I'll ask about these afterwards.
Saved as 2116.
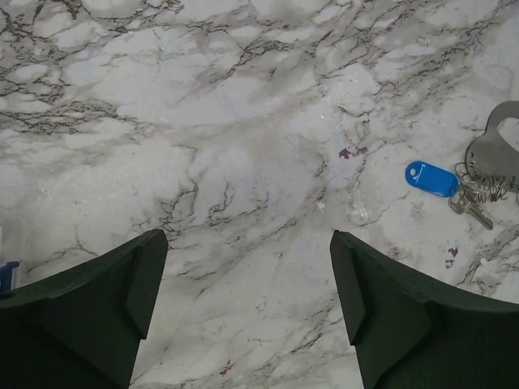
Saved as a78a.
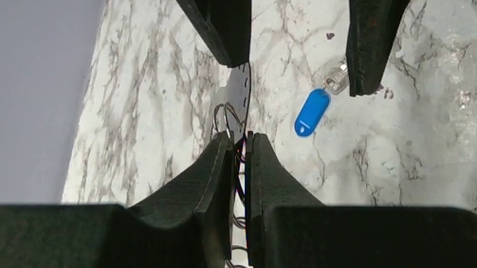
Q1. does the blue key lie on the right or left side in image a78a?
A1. right

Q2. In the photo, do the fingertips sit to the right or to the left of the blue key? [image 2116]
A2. left

